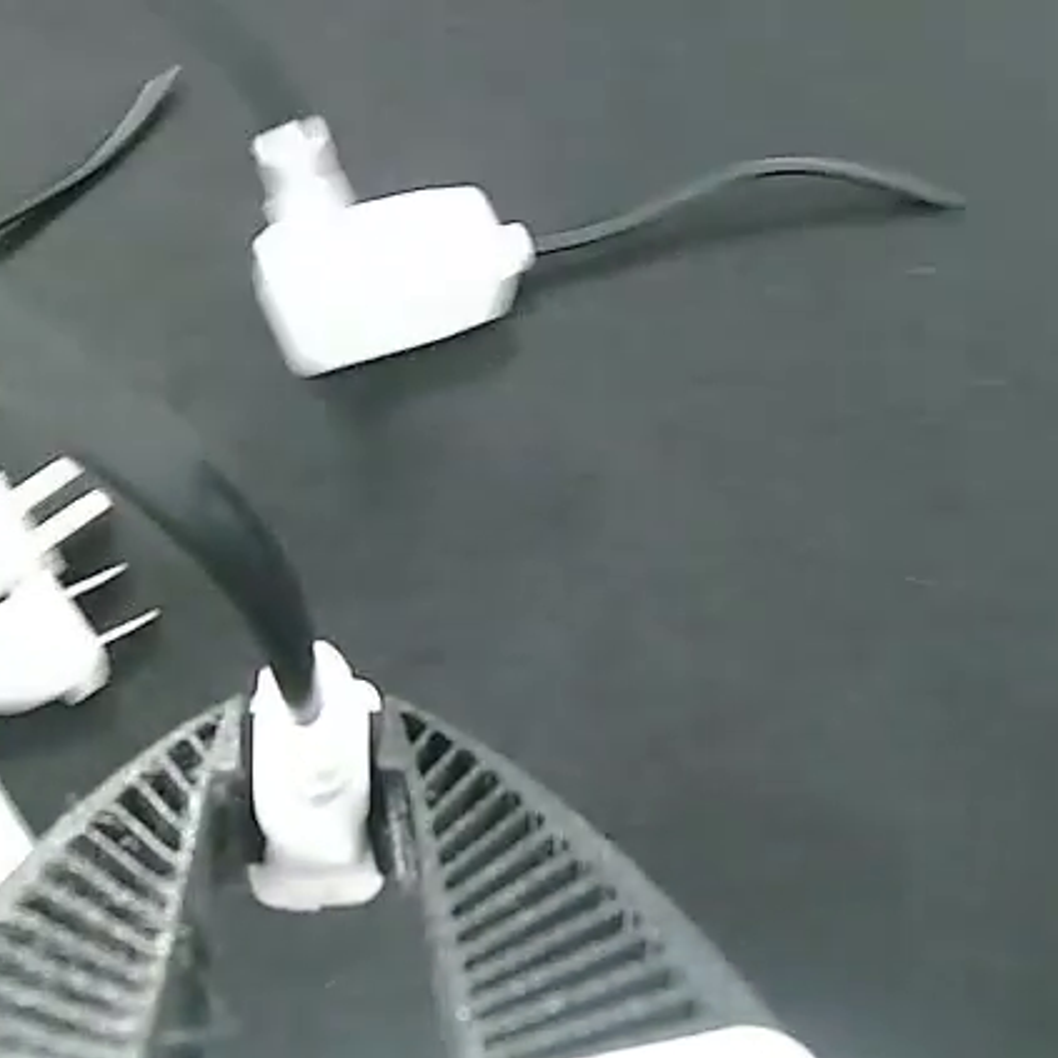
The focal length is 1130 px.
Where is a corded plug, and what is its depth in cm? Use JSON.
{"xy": [306, 816], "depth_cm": 12.3}
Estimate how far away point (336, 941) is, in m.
0.204
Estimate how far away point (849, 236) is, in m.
0.284
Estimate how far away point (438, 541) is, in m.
0.239
